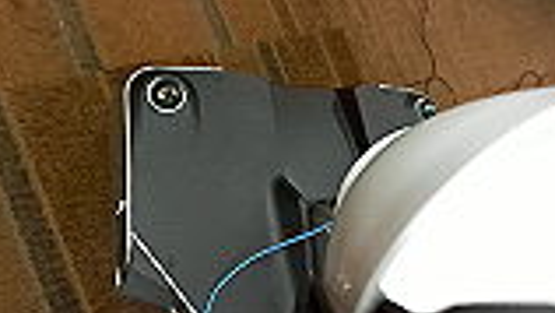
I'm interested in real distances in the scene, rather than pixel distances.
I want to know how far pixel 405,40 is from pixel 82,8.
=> 1054 mm
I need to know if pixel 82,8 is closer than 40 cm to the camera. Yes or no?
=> No
